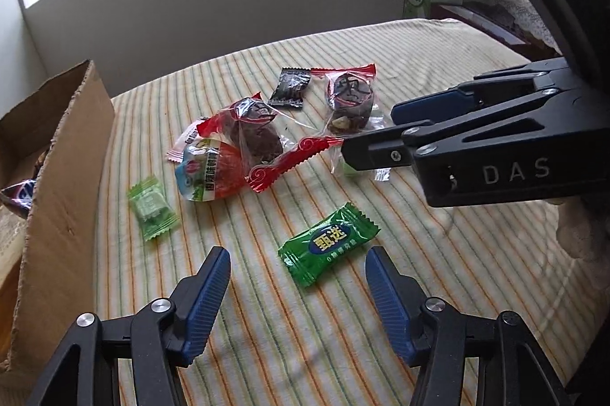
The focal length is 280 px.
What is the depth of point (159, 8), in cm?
48.6
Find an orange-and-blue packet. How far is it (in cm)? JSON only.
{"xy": [210, 170], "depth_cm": 14.8}
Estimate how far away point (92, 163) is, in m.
0.15
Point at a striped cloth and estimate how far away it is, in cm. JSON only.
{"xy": [303, 352], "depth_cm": 9.9}
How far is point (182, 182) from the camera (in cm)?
14.9
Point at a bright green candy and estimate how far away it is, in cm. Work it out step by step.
Pixel: (329, 243)
Opposite edges: (288, 271), (364, 213)
Apparent size = sqrt((364 - 288)^2 + (271 - 213)^2) = 96 px
True size: about 4.7 cm
Distance from the camera = focal length * true size / apparent size = 280 * 4.7 / 96 = 13.7 cm
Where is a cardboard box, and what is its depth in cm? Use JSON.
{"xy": [63, 174], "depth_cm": 10.8}
